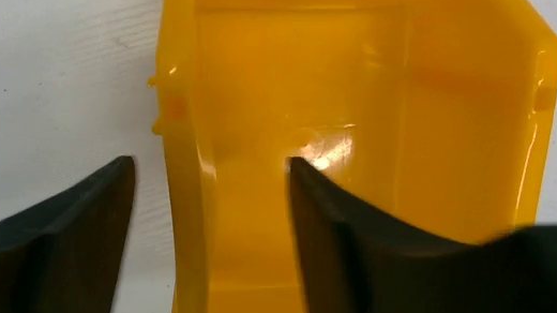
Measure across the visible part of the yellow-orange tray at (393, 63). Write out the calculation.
Real span: about 12.5 cm
Edge pixels: (165, 155), (545, 155)
Apparent span = 545 - 165 = 380 px
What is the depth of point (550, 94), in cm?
13.1
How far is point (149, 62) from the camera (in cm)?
20.2
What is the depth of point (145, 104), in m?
0.21
